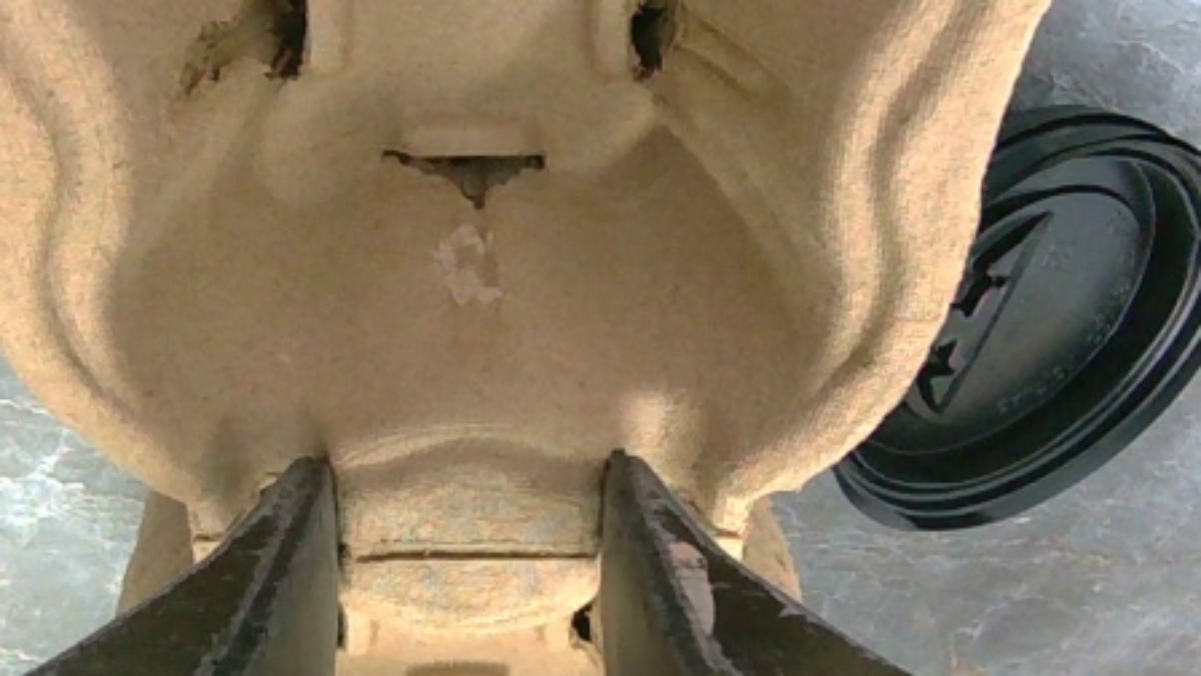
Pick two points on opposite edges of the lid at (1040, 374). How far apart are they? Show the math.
True size ≈ 9.2 cm
Endpoints: (965, 527), (1160, 133)
Size in the image = sqrt((1160 - 965)^2 + (527 - 133)^2) = 440 px
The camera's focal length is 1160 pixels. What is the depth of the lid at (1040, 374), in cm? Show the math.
Distance from the camera = focal length * true size / size in the image = 1160 * 9.2 / 440 = 24.3 cm
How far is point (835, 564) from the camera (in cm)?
29.9
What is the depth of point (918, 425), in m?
0.249
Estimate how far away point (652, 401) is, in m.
0.143
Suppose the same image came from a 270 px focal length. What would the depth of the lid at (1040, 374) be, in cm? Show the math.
Distance from the camera = focal length * true size / size in the image = 270 * 9.2 / 440 = 5.6 cm
